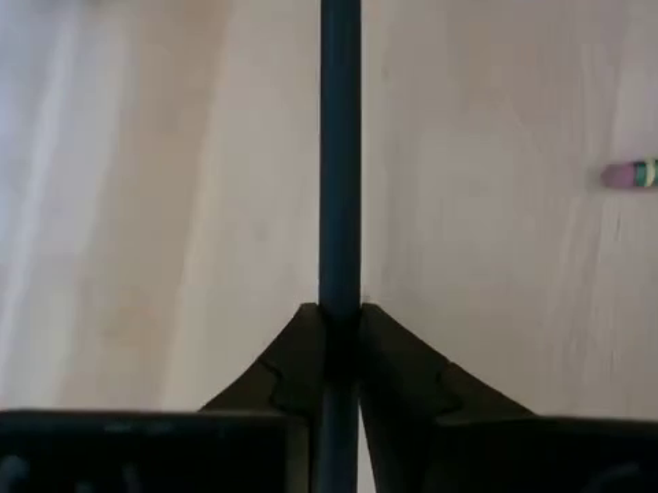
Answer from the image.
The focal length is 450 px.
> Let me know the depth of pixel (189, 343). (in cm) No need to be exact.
Roughly 17 centimeters
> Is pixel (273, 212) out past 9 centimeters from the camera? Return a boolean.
True
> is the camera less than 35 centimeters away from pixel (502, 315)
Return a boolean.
True
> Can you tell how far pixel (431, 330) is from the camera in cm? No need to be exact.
Roughly 15 centimeters
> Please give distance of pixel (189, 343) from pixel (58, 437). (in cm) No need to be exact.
Roughly 14 centimeters
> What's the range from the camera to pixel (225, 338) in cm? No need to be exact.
Roughly 17 centimeters
